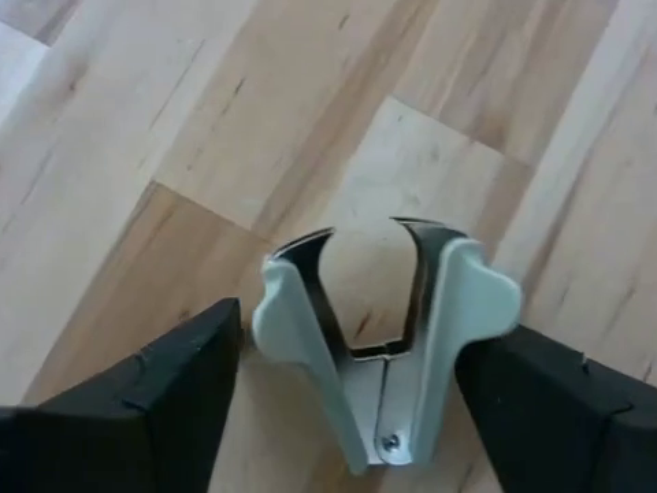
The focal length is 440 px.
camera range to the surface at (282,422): 108mm.
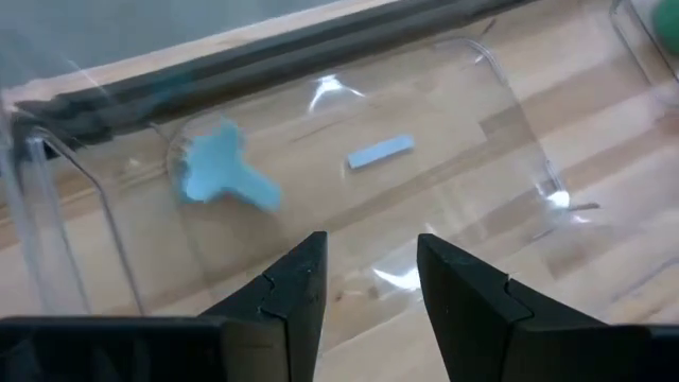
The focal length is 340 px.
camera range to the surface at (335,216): 205mm.
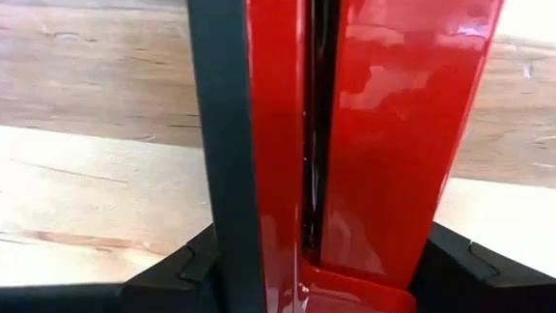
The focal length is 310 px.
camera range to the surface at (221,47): 48mm.
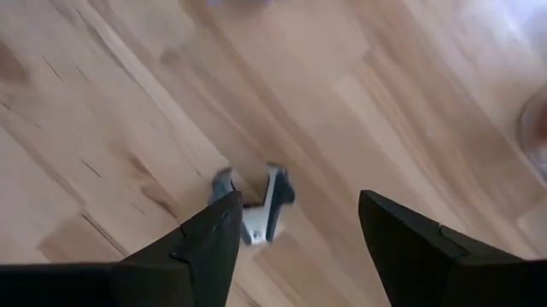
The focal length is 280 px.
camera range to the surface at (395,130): 197mm.
